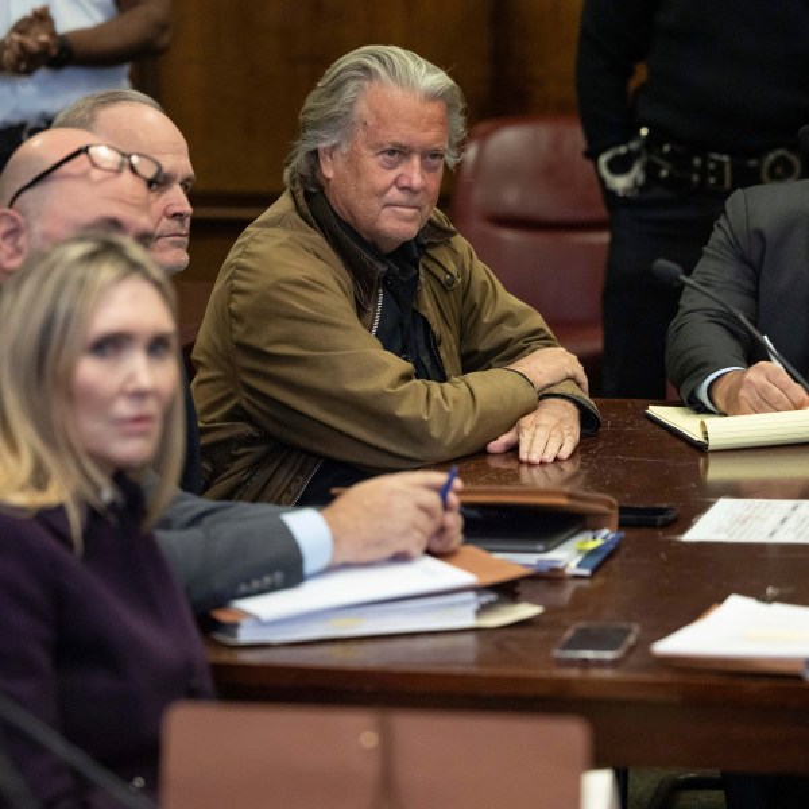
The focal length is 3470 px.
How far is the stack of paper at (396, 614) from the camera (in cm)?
379.5
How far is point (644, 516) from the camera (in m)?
4.680
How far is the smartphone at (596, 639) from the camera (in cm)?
362.7
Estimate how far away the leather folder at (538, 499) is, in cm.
427.0
